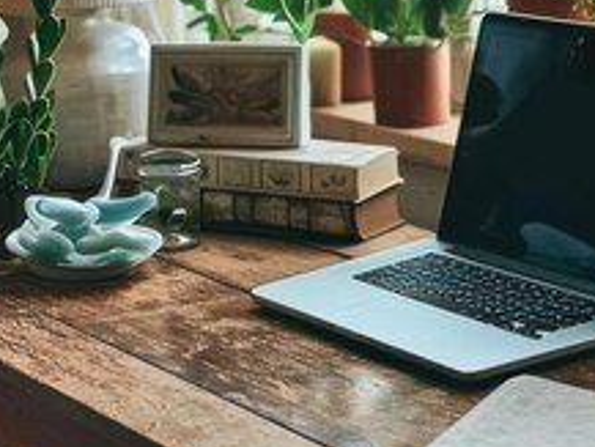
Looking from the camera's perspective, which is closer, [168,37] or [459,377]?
[459,377]

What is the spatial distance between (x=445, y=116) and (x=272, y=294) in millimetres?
613

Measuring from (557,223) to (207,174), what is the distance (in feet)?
1.68

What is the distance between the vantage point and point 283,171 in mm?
2408

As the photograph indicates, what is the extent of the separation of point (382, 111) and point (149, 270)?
0.47 meters

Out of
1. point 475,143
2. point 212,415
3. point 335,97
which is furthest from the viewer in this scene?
point 335,97

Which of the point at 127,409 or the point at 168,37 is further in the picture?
the point at 168,37

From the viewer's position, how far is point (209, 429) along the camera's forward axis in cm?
179

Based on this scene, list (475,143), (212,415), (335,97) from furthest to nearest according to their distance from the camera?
(335,97)
(475,143)
(212,415)

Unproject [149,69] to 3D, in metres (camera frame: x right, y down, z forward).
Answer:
(-0.18, -0.19, 2.58)

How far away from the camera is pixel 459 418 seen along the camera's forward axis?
179 cm

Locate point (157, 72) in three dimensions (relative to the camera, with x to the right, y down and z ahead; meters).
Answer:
(-0.17, -0.18, 2.53)

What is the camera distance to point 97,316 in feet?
7.03

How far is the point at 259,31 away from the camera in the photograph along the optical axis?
282 cm

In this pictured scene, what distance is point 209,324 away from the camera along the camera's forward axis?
2102 mm

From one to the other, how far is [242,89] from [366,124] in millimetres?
251

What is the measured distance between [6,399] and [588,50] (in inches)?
26.3

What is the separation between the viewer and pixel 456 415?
1.81m

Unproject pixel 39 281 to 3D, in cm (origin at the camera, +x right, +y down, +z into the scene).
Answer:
(-28, 6, 230)

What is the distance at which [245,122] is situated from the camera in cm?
248

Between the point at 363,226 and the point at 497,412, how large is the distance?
2.12 feet

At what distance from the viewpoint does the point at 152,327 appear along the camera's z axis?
2.10 m
